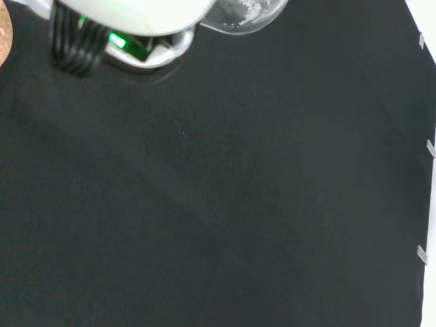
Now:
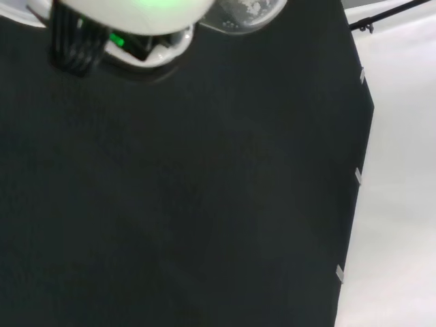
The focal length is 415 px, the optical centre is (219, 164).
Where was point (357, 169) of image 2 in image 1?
[428, 141]
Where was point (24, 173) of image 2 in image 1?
[77, 175]
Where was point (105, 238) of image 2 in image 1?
[164, 233]
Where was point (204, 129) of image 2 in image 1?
[252, 114]
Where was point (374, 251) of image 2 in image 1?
out of view
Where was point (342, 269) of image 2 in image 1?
[424, 250]
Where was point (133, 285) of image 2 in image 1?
[197, 278]
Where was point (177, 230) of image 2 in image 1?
[236, 220]
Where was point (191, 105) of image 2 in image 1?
[236, 92]
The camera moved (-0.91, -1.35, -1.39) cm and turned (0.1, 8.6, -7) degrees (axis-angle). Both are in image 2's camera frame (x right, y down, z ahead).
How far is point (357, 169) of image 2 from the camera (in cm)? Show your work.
In image 1: (428, 141)
Lens distortion: small
Without the rotation = (428, 141) rotated by (-0.1, -8.6, 7) degrees = (356, 164)
Disparity in y = 164 - 169 = -5 px, too small to triangulate
Estimated depth: about 98.9 cm
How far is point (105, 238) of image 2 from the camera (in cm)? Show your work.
In image 1: (164, 233)
Lens distortion: small
Without the rotation = (164, 233) rotated by (-0.1, -8.6, 7) degrees = (90, 225)
Disparity in x = 90 - 105 = -15 px
Pixels from centre = 90 - 219 = -129 px
Depth = (focal length * move right - pixels from centre * move ahead) / disparity = (415 * (-0.91) - (-129) * (-1.39)) / (-15) = (-377.65 - 179.31) / (-15) = -556.96 / (-15) = 37.1 cm
